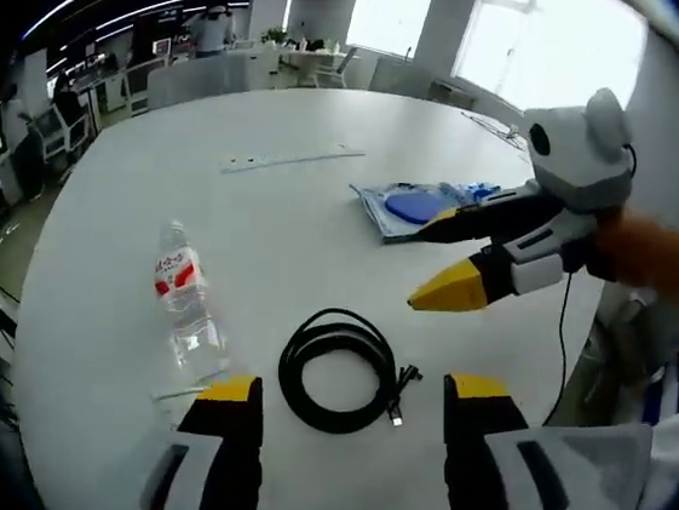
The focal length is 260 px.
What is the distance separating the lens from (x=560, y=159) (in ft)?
0.339

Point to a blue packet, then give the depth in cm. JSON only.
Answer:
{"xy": [413, 208], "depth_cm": 38.9}

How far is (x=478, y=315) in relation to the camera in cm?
28.7

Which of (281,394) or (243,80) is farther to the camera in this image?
(243,80)

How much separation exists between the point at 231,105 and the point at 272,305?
2.327ft

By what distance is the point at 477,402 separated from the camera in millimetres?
75

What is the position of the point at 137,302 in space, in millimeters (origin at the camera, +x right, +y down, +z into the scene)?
(-234, 50, 222)

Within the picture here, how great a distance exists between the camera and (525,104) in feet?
5.082

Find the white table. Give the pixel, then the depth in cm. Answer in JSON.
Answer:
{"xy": [322, 124], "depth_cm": 60.4}

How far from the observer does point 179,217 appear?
31.6cm

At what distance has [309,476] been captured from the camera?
150 mm

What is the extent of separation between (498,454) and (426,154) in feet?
2.135

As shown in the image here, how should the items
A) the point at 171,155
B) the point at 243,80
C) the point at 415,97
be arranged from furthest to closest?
1. the point at 415,97
2. the point at 243,80
3. the point at 171,155

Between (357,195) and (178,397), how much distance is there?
1.214 ft

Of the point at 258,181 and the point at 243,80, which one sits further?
the point at 243,80

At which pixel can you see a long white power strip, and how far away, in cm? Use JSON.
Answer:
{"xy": [292, 160], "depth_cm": 45.2}

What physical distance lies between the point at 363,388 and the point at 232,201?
30.5cm

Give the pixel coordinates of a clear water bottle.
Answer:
(185,303)

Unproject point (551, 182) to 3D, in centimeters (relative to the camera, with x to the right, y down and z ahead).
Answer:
(14.7, -5.4, 12.7)

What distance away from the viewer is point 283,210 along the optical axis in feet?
1.164

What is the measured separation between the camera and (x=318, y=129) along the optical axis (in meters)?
0.576

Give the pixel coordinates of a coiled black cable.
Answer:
(340, 371)
